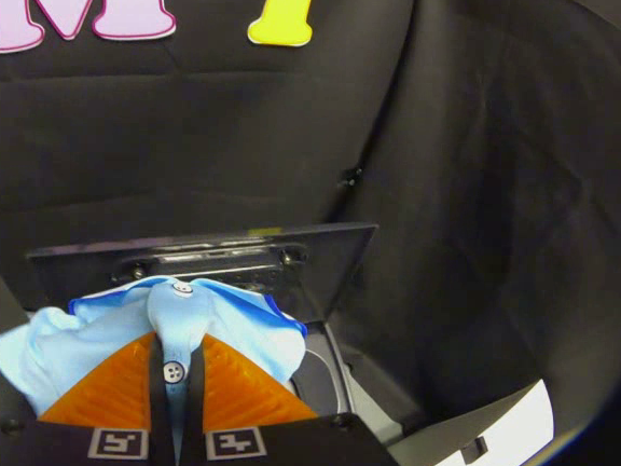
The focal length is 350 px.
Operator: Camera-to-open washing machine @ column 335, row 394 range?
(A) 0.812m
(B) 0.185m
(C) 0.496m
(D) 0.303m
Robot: C
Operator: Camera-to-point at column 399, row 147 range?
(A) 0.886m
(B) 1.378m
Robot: A
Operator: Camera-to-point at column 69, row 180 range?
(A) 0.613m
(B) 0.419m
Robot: A
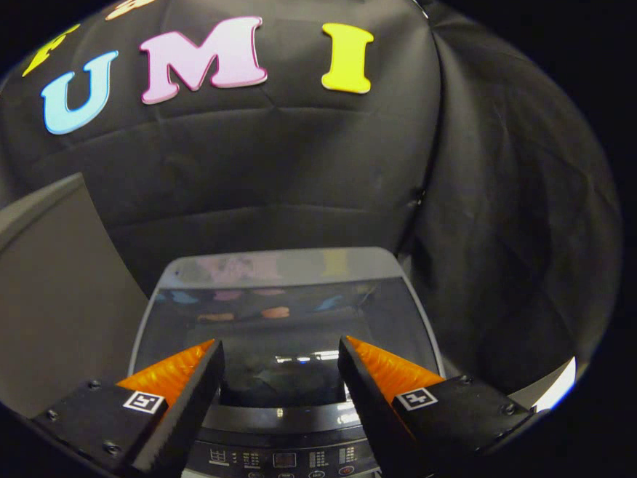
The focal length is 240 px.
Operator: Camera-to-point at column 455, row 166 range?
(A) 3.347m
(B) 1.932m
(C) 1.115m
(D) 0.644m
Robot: D
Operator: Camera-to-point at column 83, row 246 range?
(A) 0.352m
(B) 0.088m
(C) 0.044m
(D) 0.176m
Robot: D
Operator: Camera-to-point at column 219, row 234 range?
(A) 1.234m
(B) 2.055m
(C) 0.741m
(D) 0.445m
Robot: C
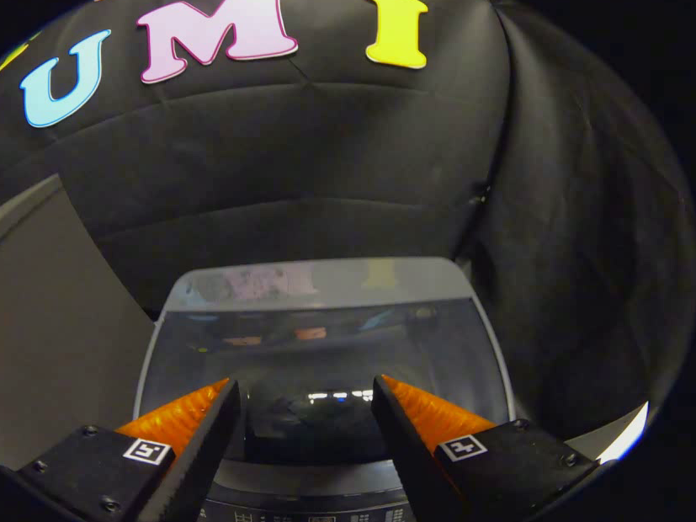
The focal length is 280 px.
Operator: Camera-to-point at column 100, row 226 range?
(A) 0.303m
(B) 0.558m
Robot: B
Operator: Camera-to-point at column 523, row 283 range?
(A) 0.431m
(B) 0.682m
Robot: B
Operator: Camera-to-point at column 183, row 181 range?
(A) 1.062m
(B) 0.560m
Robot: B
